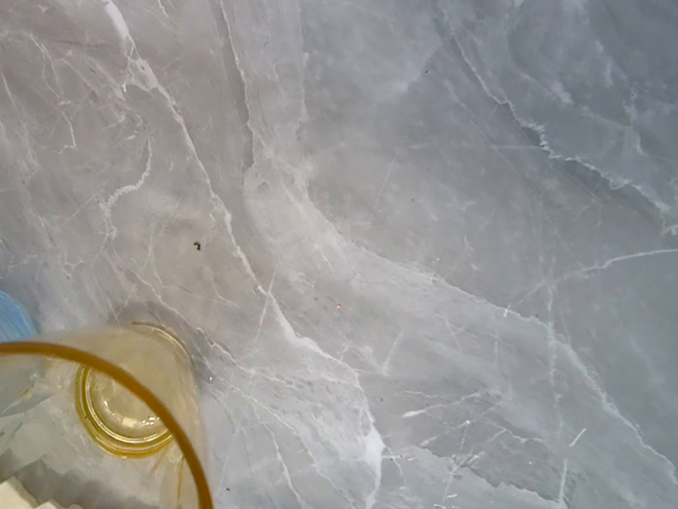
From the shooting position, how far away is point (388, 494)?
9.96 inches

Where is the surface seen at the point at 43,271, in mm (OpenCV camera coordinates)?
(-148, 8, 212)

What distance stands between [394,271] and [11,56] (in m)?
0.220

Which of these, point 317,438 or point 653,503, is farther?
point 653,503

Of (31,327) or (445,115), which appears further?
(445,115)

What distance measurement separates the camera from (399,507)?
25.4cm

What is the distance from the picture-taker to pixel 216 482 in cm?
23.1

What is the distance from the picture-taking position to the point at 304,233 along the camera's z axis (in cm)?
24.6

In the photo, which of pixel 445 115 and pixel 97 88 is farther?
pixel 445 115

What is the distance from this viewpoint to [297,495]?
24.1 centimetres

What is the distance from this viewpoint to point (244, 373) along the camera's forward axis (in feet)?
0.775

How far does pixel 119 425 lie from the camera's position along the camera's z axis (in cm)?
21.4

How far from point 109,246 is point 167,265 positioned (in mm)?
31

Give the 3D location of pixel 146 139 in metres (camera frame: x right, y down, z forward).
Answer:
(-0.098, -0.055, 0.227)

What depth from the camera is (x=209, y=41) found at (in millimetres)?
236

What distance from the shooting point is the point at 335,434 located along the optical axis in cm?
24.7

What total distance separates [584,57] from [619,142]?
45 millimetres

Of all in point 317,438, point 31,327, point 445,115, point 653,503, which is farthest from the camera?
point 653,503

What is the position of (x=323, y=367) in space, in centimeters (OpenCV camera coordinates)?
(-1.0, 5.4, 24.6)

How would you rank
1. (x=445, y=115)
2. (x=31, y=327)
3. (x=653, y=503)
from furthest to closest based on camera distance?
1. (x=653, y=503)
2. (x=445, y=115)
3. (x=31, y=327)

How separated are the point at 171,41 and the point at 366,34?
0.099 m

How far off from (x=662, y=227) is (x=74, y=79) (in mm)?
309

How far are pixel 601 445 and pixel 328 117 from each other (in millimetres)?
212
